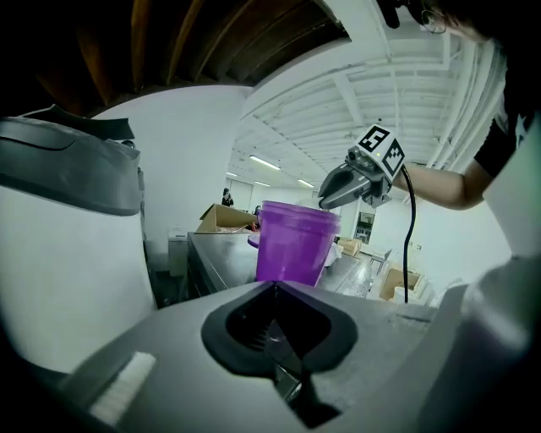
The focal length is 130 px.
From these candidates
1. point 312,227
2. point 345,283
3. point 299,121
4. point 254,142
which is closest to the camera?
point 312,227

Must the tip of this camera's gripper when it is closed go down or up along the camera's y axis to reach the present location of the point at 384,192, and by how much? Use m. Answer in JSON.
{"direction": "up", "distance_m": 0.102}

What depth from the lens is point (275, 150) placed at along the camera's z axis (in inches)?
128.78

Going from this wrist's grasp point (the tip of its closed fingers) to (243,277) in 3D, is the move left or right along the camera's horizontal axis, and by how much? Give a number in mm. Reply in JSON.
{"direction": "left", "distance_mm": 68}

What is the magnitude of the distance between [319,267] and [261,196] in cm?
519.8

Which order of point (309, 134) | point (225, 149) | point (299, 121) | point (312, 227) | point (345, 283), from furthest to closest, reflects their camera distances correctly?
point (309, 134) > point (299, 121) > point (225, 149) > point (345, 283) > point (312, 227)

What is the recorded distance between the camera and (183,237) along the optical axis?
80.7 centimetres

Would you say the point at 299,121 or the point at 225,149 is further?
the point at 299,121

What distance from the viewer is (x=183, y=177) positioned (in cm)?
113.0

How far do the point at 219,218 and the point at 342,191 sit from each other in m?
0.96

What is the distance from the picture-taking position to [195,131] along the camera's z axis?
1063 mm

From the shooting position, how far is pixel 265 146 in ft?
10.26

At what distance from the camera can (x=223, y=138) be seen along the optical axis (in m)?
1.35

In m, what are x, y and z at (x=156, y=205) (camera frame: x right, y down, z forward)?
(-1.115, -0.111, 0.990)

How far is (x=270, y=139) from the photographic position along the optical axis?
2636 millimetres

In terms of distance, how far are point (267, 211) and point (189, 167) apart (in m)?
1.38

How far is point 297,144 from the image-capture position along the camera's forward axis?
275.9 cm

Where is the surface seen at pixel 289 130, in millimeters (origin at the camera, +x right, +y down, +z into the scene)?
(357, -1755, 2277)

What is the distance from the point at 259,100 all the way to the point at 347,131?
5.127ft

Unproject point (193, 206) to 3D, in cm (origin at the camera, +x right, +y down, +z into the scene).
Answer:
(-88.8, -12.1, 132.4)

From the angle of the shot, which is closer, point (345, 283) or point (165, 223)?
point (345, 283)

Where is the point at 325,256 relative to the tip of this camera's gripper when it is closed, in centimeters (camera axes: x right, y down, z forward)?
(9.0, 2.0, 11.1)

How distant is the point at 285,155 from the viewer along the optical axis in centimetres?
341.0

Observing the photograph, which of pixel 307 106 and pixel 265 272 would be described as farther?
pixel 307 106

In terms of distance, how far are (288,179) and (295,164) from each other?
3.893 feet

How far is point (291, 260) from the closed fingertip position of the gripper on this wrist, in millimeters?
98

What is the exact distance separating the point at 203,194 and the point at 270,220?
144.3cm
